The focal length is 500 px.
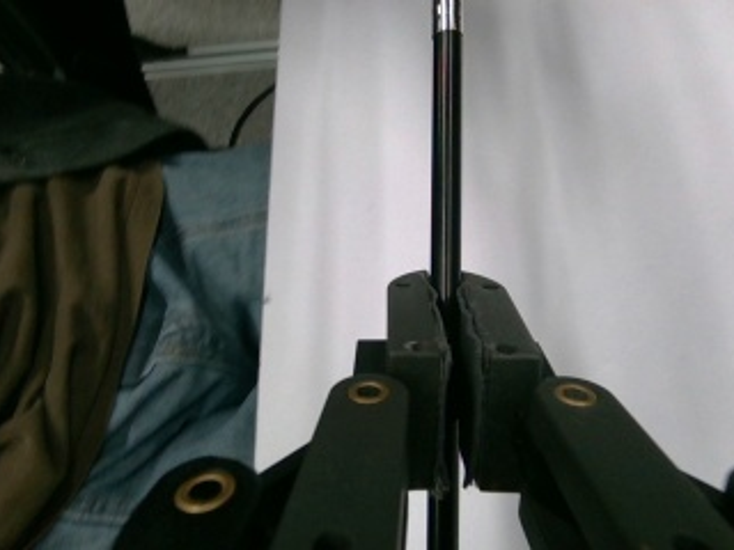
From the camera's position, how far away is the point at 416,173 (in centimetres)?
22.5

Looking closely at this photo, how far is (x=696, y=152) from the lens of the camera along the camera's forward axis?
0.210m

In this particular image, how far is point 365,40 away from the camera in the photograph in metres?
0.265

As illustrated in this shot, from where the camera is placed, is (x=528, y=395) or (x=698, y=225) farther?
(x=698, y=225)

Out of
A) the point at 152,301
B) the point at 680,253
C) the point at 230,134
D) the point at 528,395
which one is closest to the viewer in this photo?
the point at 528,395

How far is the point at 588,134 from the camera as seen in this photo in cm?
22.1

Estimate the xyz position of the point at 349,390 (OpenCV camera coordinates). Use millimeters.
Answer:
(-2, 16, 69)

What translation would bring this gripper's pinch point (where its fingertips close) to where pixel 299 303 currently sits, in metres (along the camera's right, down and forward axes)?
(-0.042, 0.005, 0.092)

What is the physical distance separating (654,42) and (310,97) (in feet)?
0.571

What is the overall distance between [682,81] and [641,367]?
5.71 inches

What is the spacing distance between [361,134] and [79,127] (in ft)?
0.717

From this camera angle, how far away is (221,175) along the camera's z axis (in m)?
0.362

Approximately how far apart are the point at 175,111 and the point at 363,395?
3.762 feet

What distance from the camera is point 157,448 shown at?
0.944 ft

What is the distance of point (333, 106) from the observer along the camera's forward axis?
0.248 meters

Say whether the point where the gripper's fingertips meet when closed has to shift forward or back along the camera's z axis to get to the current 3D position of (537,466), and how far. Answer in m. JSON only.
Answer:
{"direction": "back", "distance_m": 0.045}

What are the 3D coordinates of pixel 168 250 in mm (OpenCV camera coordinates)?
(-127, -15, 327)

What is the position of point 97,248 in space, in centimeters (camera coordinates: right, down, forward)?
(-15.6, -1.5, 29.6)

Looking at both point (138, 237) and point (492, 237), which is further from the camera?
point (138, 237)

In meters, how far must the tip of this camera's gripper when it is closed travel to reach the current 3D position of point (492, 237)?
0.104

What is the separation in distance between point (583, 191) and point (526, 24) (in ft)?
0.351

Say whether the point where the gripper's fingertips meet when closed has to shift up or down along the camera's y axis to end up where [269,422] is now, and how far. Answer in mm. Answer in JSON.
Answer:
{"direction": "down", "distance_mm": 47}

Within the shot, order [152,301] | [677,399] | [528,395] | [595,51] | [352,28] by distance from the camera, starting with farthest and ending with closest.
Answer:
[152,301] → [352,28] → [595,51] → [677,399] → [528,395]

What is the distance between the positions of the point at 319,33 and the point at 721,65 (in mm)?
202

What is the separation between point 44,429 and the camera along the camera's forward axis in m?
0.244

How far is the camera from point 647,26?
0.803ft

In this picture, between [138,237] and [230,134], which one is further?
[230,134]
